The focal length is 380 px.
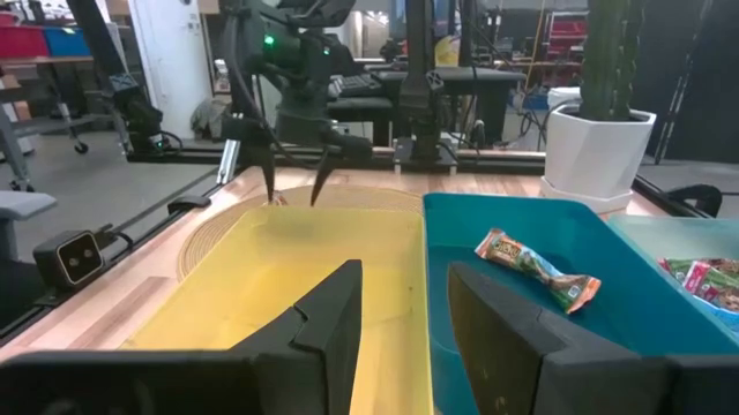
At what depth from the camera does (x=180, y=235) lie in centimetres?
50.3

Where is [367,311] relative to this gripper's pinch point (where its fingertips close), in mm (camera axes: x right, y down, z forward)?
(-13, 81, 254)

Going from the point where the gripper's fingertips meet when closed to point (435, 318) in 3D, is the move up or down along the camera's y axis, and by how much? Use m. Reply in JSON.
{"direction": "down", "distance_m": 0.085}

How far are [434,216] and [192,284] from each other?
10.71 inches

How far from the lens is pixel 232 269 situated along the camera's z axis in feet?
1.234

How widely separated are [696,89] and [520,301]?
14.633ft

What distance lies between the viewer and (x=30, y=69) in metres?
3.280

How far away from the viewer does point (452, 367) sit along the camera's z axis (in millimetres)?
233

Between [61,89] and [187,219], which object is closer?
[187,219]

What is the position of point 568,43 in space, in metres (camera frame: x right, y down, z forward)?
(2.055, -1.730, 3.850)

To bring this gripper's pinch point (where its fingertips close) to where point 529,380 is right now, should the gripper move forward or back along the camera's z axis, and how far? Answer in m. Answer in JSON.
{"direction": "back", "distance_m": 0.047}

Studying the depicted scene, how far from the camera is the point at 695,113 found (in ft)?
11.068

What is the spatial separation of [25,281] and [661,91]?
4.441 metres

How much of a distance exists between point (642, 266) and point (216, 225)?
50.0 cm

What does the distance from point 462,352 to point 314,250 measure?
0.350m

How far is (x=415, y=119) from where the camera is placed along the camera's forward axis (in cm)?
72.2

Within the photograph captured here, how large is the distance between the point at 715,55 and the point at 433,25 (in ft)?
12.906

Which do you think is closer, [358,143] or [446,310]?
[446,310]

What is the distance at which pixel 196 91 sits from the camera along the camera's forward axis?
3.995 m

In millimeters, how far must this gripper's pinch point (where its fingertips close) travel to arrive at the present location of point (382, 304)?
273

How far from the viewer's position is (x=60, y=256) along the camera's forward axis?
14.45 inches

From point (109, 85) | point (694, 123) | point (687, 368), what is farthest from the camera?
point (694, 123)

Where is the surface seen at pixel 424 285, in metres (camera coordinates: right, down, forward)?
(0.042, 0.059, 0.291)

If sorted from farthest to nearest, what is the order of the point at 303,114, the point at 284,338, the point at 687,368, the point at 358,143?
the point at 358,143 → the point at 303,114 → the point at 284,338 → the point at 687,368

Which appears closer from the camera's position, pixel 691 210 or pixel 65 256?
pixel 65 256

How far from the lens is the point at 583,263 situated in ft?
1.337

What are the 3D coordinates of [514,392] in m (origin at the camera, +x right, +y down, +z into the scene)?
(0.026, 0.033, 0.067)
